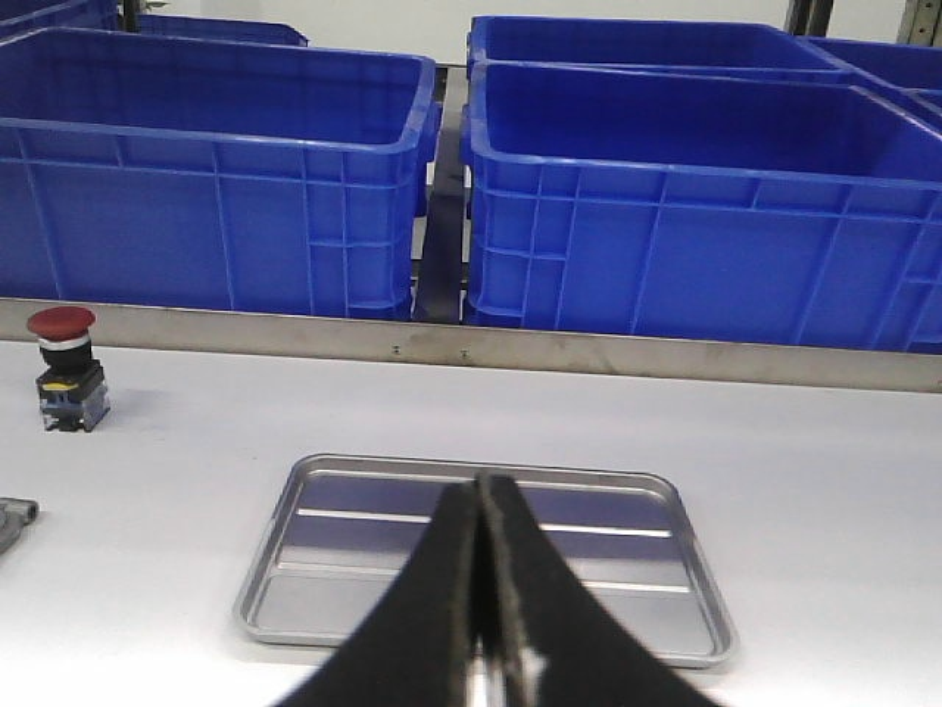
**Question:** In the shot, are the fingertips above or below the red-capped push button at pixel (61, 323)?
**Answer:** Below.

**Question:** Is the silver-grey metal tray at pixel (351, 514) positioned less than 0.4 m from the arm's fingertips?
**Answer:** Yes.

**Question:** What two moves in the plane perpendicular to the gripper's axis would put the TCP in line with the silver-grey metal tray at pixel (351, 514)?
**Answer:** 0.071 m left / 0.172 m down.

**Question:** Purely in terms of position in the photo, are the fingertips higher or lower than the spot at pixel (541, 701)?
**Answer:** Higher.

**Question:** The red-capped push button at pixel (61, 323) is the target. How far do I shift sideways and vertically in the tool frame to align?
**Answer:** 0.260 m left / 0.082 m down.

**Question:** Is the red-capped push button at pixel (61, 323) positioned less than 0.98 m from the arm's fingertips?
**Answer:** Yes.

